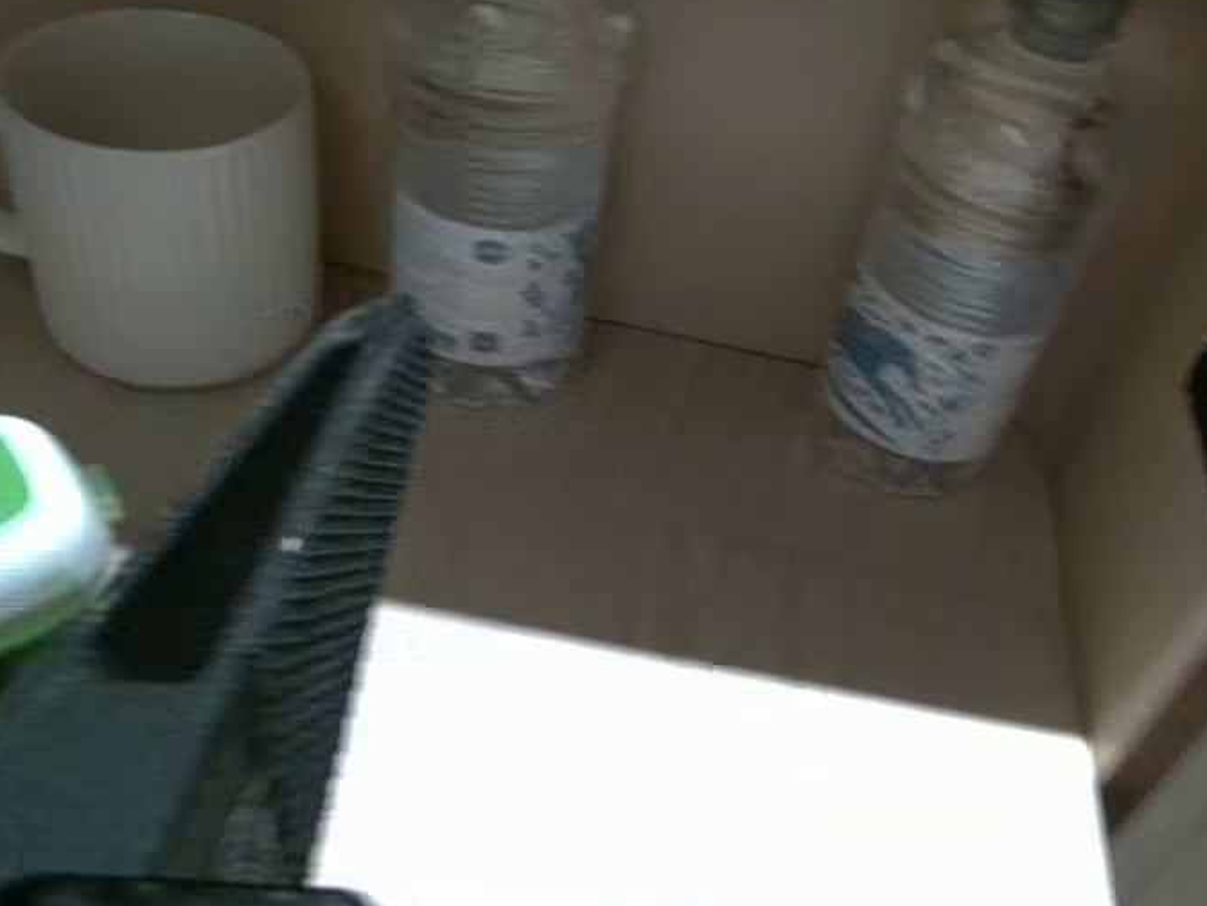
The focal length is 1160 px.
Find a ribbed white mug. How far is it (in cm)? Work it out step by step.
Pixel: (142, 106)
Edges: (103, 11), (112, 376)
Size in pixels = √((112 - 103)² + (376 - 11)²) = 365 px
Actual size ≈ 12.7 cm
Depth = focal length × actual size / size in pixels = 1160 × 12.7 / 365 = 40.4 cm
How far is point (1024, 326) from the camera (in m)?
0.377
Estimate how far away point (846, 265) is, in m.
0.454
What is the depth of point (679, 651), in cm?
35.7
